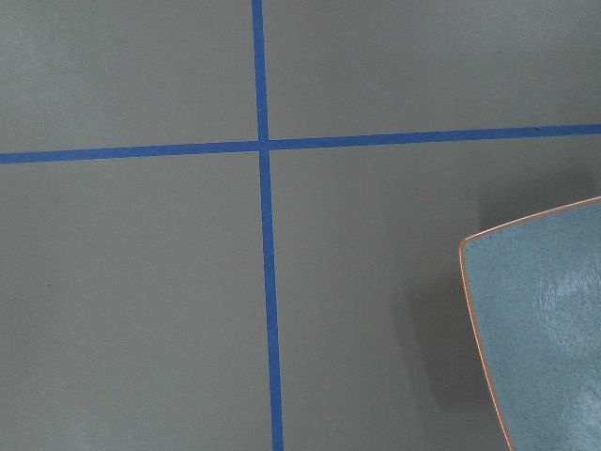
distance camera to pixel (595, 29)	43.6cm.
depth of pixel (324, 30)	43.4cm.
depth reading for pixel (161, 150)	42.3cm.
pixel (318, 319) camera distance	41.2cm.
